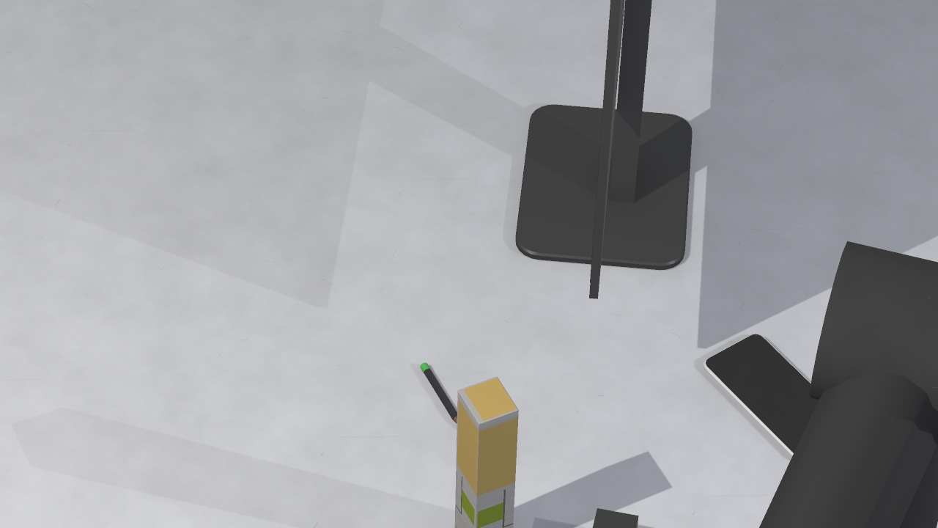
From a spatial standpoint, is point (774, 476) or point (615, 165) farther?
point (615, 165)

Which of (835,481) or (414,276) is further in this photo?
(414,276)

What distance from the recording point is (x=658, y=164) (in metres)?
2.73

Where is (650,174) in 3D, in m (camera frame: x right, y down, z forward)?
(0.186, -0.091, 2.715)

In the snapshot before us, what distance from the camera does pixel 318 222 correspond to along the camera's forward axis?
2.67 metres

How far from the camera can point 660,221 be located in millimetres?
2670

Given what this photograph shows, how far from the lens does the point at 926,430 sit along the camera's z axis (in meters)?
1.69

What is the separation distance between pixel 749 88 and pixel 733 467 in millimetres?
520

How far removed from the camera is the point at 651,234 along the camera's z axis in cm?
265.7

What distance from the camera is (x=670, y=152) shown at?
8.980ft

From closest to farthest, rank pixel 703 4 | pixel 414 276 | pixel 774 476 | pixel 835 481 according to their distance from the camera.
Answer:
pixel 835 481
pixel 774 476
pixel 414 276
pixel 703 4

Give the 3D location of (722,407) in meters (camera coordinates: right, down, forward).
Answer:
(0.240, 0.136, 2.516)

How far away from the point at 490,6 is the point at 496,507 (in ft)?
2.48

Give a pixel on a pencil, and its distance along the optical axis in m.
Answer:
(439,391), 2.514 m

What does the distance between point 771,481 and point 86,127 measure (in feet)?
2.69

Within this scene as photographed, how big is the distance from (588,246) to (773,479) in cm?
33.0

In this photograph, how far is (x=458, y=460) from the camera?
7.628ft

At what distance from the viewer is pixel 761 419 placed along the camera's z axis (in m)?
2.50
